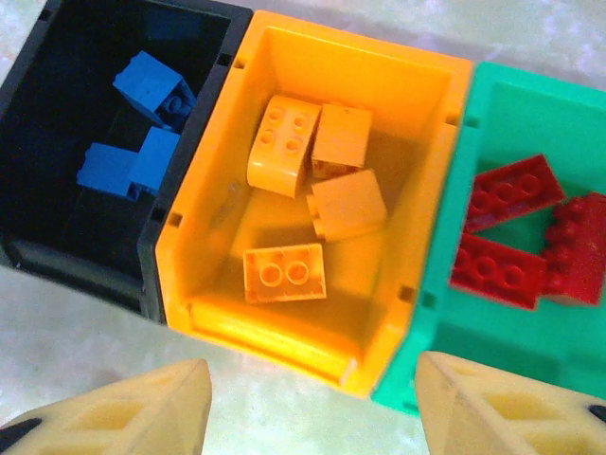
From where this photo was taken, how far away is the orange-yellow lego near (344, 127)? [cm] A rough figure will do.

about 23 cm

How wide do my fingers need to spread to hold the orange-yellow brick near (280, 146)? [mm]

about 32 mm

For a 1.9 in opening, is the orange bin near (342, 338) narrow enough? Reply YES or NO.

NO

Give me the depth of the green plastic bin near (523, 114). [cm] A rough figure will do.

about 20 cm

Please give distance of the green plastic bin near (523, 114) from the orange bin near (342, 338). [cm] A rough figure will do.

about 16 cm

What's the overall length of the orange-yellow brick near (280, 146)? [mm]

about 58 mm

